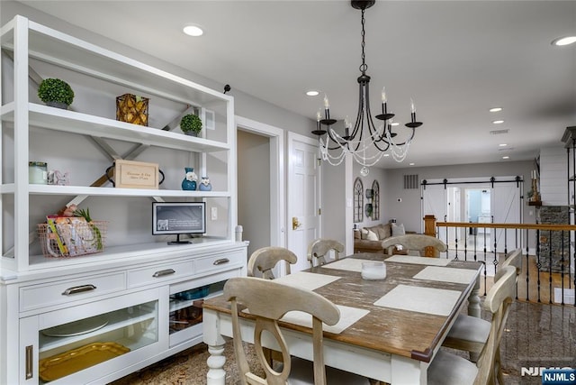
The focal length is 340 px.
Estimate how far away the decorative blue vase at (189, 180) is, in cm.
277.9
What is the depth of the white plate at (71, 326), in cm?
194.4
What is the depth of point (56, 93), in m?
1.921
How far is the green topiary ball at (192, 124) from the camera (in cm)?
276.4
